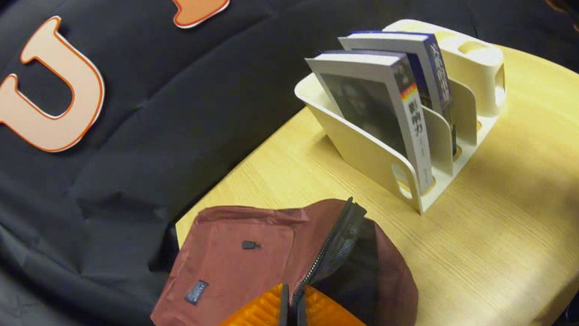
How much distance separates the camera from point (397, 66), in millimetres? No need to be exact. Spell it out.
One hundred ninety-six millimetres
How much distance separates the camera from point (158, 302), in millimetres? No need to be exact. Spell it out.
Two hundred eighty-eight millimetres
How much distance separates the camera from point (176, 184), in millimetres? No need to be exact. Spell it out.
Five hundred sixty-eight millimetres
